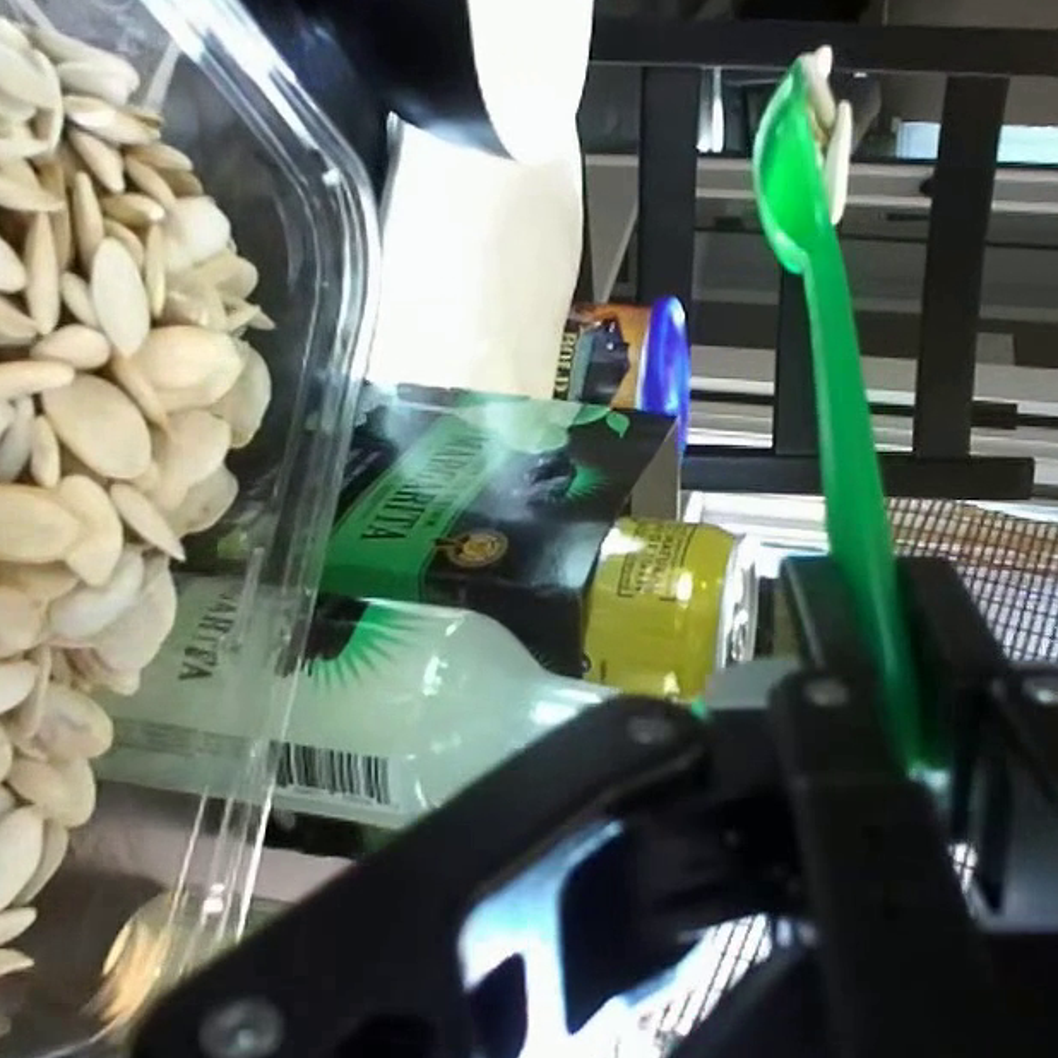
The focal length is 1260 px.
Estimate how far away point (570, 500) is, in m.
0.348
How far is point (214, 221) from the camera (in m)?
0.235
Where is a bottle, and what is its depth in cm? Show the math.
Position in the image: (420, 694)
Opposite edges: (341, 817), (373, 602)
Span in the image = √((373 − 341)² + (817 − 602)²) = 217 px
Physical span ≈ 4.5 cm
Depth = focal length × physical span ÷ span in the image = 1260 × 4.5 ÷ 217 = 26.1 cm
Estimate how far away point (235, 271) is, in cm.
23.9
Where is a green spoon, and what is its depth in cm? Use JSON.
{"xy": [868, 540], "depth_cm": 16.1}
